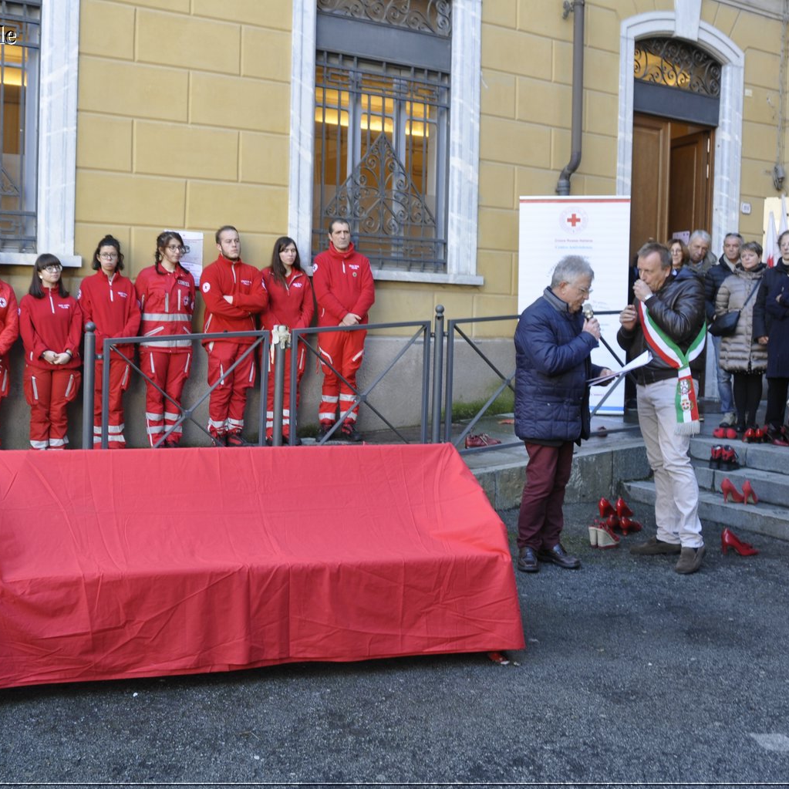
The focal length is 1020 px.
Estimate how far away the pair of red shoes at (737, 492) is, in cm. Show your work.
Edge pixels: (721, 489), (756, 493)
Actual size ≈ 24.3 cm
Apparent size = √((756 − 721)² + (493 − 489)²) = 35 px
Depth = focal length × actual size ÷ apparent size = 1020 × 24.3 ÷ 35 = 708.2 cm
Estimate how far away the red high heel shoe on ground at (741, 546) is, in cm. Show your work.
Edge pixels: (723, 529), (756, 554)
Actual size ≈ 25.5 cm
Apparent size = √((756 − 723)² + (554 − 529)²) = 41 px
Depth = focal length × actual size ÷ apparent size = 1020 × 25.5 ÷ 41 = 634.4 cm
